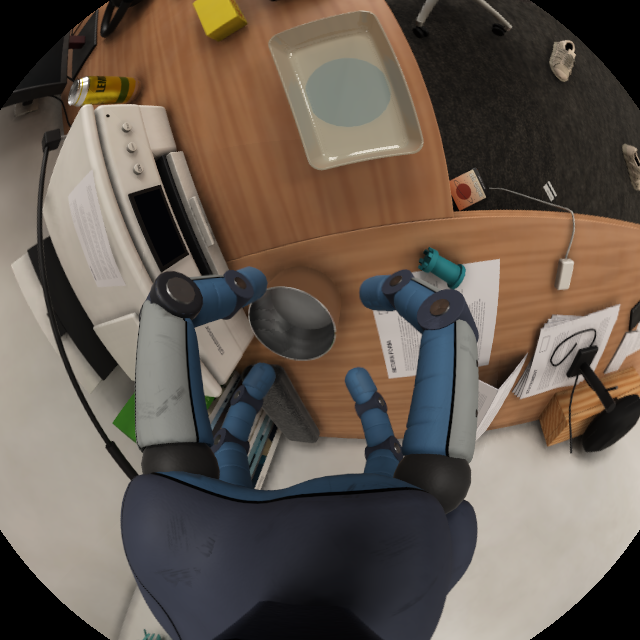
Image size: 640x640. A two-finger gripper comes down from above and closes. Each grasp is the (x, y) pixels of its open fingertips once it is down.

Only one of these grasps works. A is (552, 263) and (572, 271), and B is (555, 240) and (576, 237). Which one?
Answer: A

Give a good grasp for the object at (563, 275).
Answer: [[561, 244], [563, 292]]

